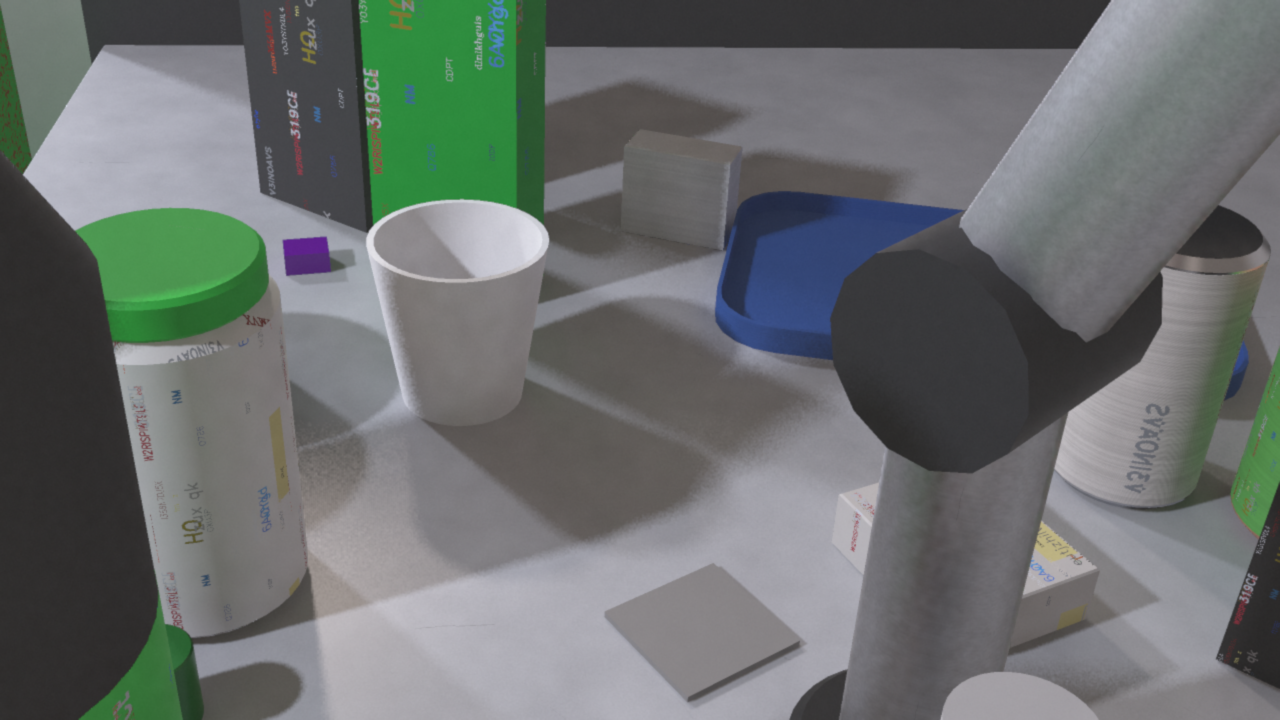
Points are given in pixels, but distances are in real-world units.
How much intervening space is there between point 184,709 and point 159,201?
0.43m

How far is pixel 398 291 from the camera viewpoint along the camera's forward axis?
0.59 meters

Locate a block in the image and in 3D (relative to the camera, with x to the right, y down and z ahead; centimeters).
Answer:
(306, 256), at (-17.7, -5.5, 73.6)

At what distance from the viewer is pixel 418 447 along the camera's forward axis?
2.010 ft

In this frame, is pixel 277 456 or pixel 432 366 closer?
pixel 277 456

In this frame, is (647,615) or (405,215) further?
(405,215)

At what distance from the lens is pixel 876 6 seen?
42.31 inches

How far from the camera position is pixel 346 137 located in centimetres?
76.0

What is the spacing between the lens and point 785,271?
762 millimetres

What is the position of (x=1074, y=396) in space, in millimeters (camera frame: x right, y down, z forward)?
(105, 9, 335)

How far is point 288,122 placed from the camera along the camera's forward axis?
0.78 metres

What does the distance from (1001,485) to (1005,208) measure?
0.08 metres

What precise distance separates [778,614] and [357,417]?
0.719 feet

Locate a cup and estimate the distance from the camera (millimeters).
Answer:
(459,321), 589 millimeters

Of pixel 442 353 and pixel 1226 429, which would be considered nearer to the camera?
pixel 442 353

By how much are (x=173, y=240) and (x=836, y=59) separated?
2.304 ft

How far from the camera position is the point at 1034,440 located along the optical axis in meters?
0.35

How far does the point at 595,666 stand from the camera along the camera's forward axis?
503mm

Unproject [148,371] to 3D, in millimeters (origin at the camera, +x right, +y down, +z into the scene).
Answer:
(-156, 4, 438)
